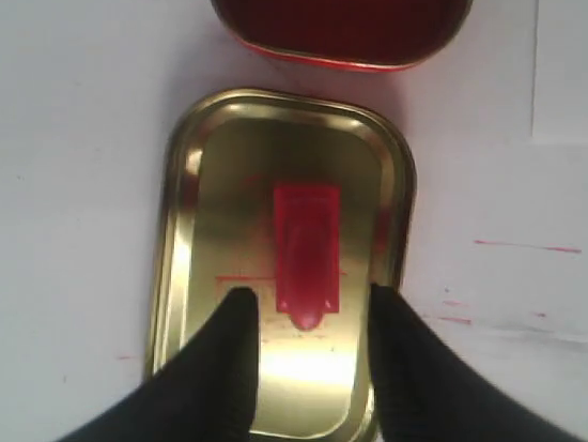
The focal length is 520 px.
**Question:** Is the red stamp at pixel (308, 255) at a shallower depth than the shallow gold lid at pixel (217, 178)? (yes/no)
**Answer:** Yes

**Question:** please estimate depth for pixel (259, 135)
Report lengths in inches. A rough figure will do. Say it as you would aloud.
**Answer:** Seven inches

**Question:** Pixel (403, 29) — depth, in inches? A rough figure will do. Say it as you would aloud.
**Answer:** Seven inches

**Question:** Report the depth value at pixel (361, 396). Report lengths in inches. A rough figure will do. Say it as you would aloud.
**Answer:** Eight inches

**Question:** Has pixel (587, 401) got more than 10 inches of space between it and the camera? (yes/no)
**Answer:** No

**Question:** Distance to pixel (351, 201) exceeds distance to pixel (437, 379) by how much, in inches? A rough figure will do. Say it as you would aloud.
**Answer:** Four inches

